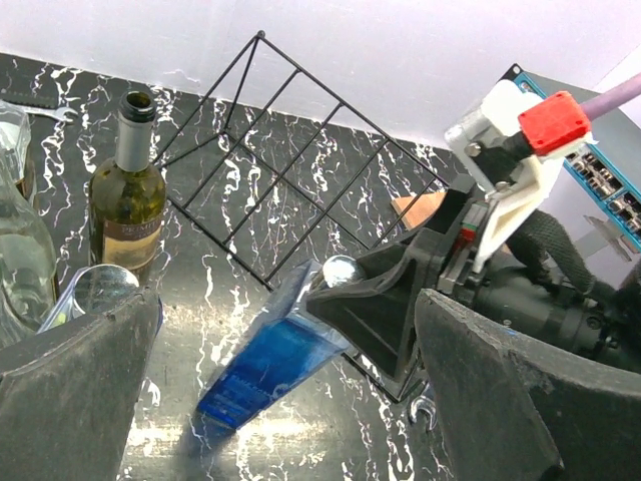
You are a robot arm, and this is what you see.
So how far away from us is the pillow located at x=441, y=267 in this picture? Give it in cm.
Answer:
Not in view.
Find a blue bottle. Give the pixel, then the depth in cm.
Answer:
x=270, y=361, 36 cm
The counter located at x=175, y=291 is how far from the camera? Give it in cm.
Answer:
57
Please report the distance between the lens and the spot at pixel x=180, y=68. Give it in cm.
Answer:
77
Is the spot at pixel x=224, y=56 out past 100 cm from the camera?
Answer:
No.
